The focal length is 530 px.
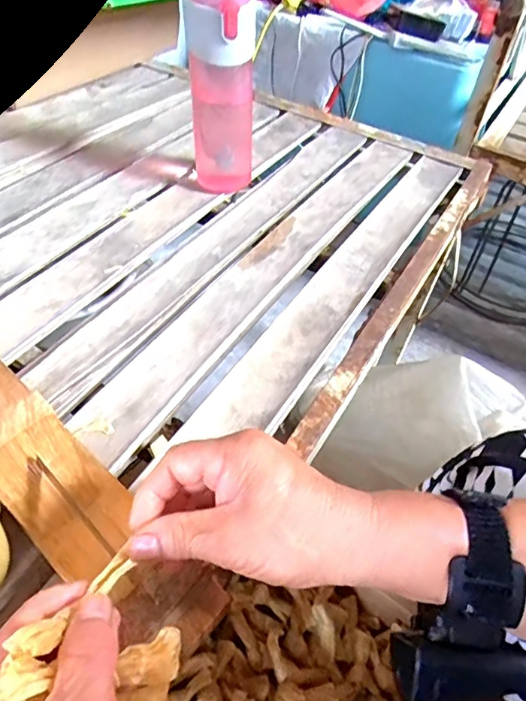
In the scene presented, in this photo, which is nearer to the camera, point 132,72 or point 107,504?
point 107,504

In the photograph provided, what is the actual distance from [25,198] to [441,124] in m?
0.834

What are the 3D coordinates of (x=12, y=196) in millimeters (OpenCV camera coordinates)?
(-284, -175, 592)

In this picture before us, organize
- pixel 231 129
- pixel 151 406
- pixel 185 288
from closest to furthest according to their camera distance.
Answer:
1. pixel 151 406
2. pixel 185 288
3. pixel 231 129

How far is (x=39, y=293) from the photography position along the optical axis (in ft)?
1.627

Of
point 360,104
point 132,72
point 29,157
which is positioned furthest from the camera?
point 360,104

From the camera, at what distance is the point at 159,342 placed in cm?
46.6

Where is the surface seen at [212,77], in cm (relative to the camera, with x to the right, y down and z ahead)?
(-5.3, -28.2, 53.1)

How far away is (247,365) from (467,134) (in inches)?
24.82

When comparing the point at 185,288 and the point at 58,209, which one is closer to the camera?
the point at 185,288

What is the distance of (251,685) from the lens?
0.456 meters

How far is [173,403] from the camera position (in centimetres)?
42.3

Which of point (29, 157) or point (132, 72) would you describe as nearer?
point (29, 157)

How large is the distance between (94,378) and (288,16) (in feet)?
3.409

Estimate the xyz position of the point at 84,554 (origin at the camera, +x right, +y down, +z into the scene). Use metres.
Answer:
(-0.106, 0.121, 0.323)

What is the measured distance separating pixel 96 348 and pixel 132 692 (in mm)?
280

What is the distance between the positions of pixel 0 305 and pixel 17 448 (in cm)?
26.6

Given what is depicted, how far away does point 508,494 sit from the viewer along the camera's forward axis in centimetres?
33.9

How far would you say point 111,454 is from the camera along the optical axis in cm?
38.5

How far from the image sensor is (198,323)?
481 mm

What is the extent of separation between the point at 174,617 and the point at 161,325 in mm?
255

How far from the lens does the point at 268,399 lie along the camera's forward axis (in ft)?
1.402

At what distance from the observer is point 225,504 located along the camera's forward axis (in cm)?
26.9
